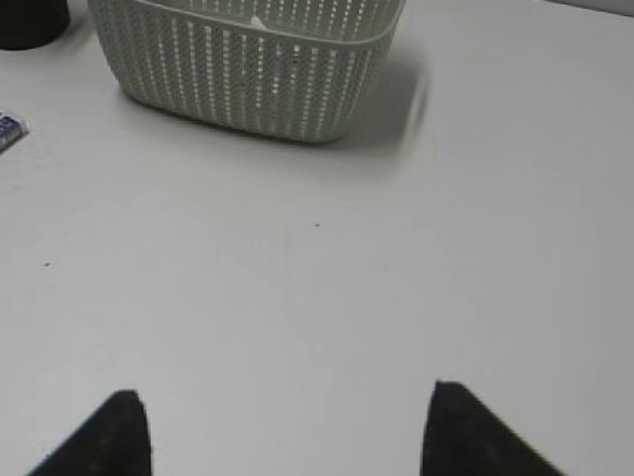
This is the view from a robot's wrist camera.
| gripper line-up move for the basket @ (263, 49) | Left: 10mm and up: 25mm. |
| Euclidean distance to the eraser @ (5, 127) from fingertips | 425mm. |
| remaining end effector advance to the basket | 361mm. |
